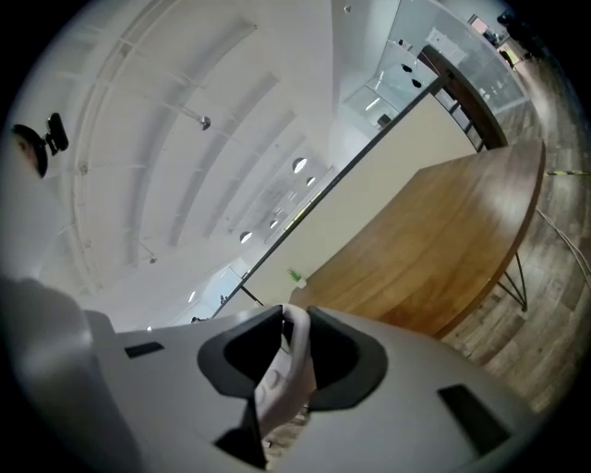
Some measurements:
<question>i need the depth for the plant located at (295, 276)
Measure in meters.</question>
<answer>Looks like 0.74 metres.</answer>
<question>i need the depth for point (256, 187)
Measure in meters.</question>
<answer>Looks like 4.56 metres.</answer>
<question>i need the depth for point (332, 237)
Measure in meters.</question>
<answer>Looks like 0.72 metres.</answer>
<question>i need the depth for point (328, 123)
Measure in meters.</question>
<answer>Looks like 3.09 metres.</answer>
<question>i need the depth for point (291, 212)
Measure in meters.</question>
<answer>Looks like 6.07 metres.</answer>
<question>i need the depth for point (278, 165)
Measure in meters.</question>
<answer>Looks like 4.49 metres.</answer>
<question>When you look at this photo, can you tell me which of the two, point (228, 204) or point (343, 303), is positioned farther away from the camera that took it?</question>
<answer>Point (228, 204) is the farther one.</answer>
